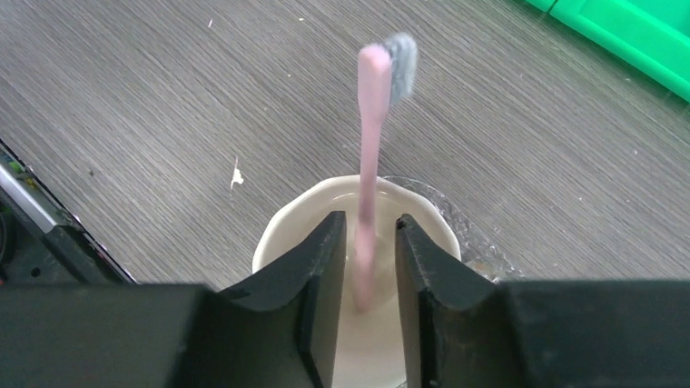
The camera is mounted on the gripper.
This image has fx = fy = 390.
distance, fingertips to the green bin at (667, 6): 11.8 in
